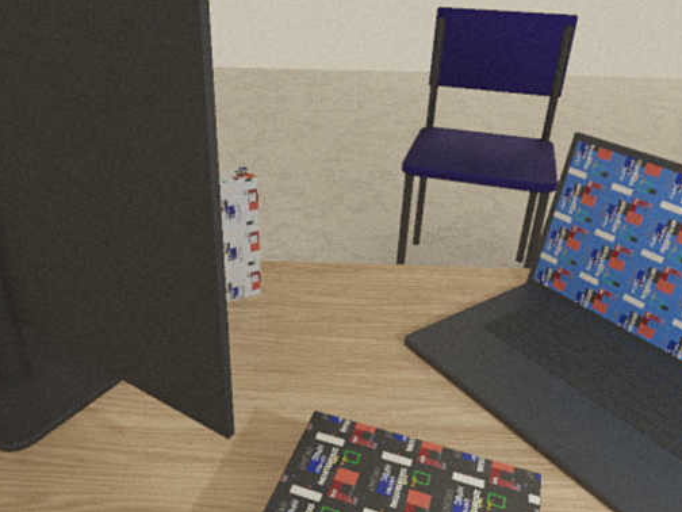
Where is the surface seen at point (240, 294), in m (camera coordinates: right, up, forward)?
(-0.133, -0.050, 0.777)

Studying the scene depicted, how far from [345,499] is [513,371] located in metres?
0.276

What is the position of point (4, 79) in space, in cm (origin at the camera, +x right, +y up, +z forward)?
(-25.6, 13.4, 43.7)

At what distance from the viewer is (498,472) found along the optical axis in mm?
498

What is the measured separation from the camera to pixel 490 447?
1.914 ft

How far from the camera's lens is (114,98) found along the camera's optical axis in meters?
0.382

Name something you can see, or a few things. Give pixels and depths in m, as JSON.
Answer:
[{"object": "monitor", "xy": [26, 140], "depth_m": 0.456}, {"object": "laptop", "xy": [666, 343], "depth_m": 0.693}]

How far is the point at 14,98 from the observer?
44.1cm

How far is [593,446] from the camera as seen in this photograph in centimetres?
57.6

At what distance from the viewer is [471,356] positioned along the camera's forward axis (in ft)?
2.237

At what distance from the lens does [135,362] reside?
19.91 inches

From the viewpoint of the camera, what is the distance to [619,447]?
0.577 meters
